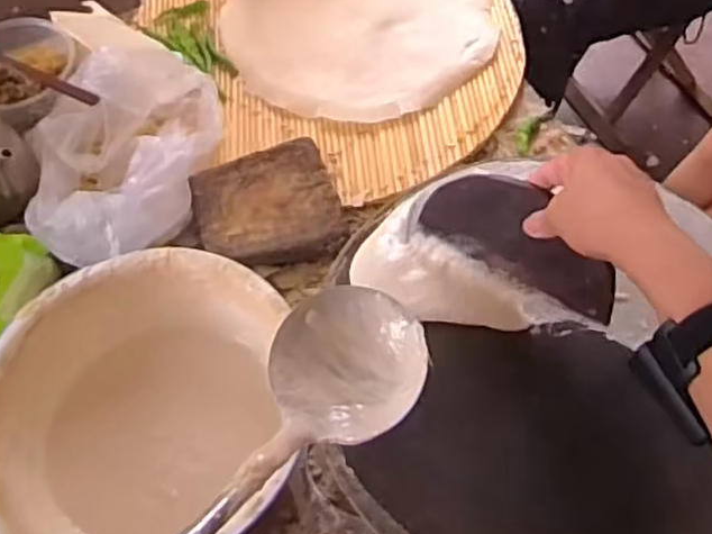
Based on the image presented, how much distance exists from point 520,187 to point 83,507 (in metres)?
0.452

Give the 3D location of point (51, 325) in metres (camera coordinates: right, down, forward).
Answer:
(-0.268, 0.052, 0.678)

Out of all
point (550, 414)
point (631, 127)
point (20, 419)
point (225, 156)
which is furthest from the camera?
point (631, 127)

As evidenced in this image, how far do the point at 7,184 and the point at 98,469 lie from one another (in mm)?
320

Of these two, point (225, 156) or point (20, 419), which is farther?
point (225, 156)

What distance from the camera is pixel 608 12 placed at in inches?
39.65

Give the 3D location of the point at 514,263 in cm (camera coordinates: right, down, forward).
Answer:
(11.7, -0.2, 55.7)

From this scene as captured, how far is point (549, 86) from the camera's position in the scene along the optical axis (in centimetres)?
100.3

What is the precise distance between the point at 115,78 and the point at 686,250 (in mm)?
626

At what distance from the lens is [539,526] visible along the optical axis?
1.677 ft

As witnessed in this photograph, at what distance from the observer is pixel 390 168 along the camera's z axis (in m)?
0.837

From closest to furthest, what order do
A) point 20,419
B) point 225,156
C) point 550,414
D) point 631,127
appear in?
1. point 550,414
2. point 20,419
3. point 225,156
4. point 631,127

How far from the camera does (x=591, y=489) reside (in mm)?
520

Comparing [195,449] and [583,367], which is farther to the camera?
[195,449]

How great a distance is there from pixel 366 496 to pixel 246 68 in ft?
1.852

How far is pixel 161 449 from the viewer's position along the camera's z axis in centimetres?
68.2

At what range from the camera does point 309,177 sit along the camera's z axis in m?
0.829

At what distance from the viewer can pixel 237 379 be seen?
2.286ft

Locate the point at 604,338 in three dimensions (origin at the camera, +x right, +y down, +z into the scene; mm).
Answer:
(188, 54, 567)

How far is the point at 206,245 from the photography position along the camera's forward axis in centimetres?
78.4

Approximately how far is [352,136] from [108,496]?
1.472 feet

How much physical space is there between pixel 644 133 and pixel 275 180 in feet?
2.536

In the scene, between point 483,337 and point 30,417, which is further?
point 30,417
